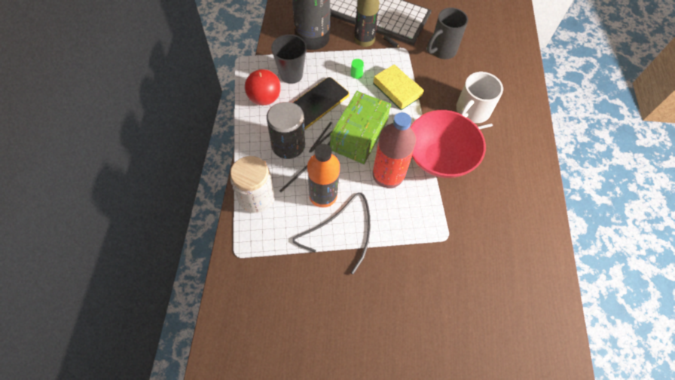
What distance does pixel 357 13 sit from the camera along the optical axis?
106.8cm

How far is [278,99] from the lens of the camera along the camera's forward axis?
105.4cm

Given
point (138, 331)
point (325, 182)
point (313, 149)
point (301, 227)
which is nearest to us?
point (325, 182)

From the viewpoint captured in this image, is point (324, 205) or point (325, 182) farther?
point (324, 205)

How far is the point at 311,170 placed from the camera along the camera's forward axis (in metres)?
0.824

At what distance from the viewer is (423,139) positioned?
1000 mm

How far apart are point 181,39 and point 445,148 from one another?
90.0cm

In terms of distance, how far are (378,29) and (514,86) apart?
0.364m

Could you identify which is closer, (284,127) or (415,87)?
(284,127)

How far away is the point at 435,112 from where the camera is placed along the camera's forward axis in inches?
38.50

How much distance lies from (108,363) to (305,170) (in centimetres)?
69.4

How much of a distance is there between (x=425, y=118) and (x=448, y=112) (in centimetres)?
5.2

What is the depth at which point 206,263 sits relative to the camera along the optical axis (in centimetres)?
155.1

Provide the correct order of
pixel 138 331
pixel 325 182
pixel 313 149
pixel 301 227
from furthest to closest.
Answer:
pixel 138 331
pixel 313 149
pixel 301 227
pixel 325 182

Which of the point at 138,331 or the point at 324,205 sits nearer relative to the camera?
the point at 324,205

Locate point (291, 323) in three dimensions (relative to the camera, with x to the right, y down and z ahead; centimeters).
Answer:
(-8.3, 24.2, 82.5)

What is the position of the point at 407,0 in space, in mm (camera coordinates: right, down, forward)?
(187, -509, 1222)

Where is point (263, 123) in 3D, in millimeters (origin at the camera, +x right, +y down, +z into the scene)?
(-167, -150, 1022)

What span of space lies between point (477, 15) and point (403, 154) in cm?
59.5

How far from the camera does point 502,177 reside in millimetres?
978

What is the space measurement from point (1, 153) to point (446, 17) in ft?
3.106

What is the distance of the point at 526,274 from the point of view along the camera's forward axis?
2.886ft

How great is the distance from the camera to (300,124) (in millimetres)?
894
